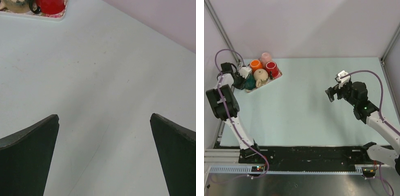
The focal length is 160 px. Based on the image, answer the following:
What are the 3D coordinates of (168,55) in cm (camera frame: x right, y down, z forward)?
(21.9, -13.2, 48.2)

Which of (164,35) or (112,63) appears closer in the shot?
(112,63)

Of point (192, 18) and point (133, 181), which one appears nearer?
point (133, 181)

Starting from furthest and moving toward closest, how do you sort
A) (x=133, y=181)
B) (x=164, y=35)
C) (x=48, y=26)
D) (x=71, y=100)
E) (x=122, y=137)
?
(x=164, y=35) > (x=48, y=26) > (x=71, y=100) > (x=122, y=137) > (x=133, y=181)

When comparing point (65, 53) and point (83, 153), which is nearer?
point (83, 153)

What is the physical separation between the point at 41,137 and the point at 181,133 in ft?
0.300

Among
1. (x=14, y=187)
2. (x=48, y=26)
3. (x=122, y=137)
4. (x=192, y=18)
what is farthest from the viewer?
(x=48, y=26)

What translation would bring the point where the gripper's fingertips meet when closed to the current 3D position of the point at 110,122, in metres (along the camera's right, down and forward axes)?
(0.022, 0.040, 0.221)

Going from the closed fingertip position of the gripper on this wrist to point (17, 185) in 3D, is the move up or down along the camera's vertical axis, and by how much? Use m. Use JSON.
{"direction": "down", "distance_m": 0.028}

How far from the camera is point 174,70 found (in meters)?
0.457

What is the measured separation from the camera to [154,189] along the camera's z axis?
0.313m

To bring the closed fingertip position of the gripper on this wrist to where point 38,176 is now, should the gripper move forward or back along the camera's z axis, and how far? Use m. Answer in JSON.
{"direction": "back", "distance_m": 0.043}

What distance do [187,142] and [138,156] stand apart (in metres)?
0.282

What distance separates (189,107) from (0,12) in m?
0.617

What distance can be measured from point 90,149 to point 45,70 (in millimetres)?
233

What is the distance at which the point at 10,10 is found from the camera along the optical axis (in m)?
0.497

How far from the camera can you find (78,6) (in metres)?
0.550

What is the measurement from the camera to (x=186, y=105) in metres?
0.407

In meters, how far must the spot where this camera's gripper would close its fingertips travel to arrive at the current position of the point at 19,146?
0.080

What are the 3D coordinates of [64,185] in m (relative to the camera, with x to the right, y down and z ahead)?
(-0.064, 0.168, 0.308)

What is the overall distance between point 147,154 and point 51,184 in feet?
0.672

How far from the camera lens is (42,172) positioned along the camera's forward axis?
113mm

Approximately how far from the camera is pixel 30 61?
432mm

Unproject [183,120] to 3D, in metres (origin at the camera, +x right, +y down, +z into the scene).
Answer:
(0.215, 0.057, 0.386)

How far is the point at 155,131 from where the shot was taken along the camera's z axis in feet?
0.448

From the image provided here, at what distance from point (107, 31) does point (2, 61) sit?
1.024ft

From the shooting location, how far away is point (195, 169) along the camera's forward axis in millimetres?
74
